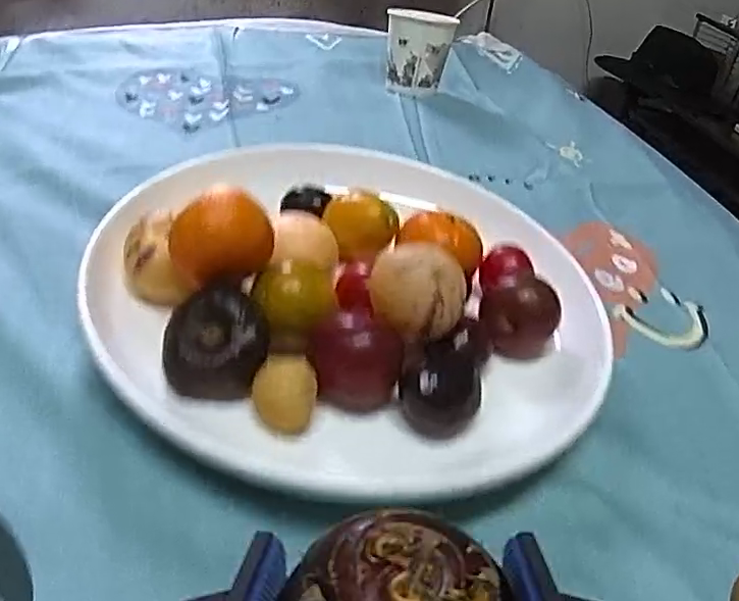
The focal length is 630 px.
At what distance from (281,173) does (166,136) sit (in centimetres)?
14.1

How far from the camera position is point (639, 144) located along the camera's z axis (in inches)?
23.25

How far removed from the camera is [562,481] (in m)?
0.256

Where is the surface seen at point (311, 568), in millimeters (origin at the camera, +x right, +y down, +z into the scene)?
(-10, 46, 101)

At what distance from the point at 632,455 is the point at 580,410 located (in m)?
0.056

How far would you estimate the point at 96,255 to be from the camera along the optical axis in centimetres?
27.3

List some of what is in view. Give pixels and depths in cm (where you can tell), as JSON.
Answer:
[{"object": "paper cup", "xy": [418, 51], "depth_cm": 58.2}, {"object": "white oval plate", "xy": [545, 413]}]

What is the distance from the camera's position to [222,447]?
201 mm

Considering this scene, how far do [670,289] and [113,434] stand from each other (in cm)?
36.1

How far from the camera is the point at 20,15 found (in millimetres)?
965

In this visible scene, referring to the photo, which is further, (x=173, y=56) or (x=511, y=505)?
(x=173, y=56)

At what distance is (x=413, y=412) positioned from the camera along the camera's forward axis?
24.8 centimetres

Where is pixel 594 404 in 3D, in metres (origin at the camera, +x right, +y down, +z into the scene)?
(0.095, 0.042, 0.249)

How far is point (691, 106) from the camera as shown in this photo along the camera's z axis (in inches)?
45.81

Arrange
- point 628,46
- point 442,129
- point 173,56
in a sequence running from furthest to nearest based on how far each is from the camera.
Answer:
point 628,46, point 173,56, point 442,129

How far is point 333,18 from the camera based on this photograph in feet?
3.941

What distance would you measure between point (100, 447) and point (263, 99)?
394 millimetres

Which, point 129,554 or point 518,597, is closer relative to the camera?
point 518,597
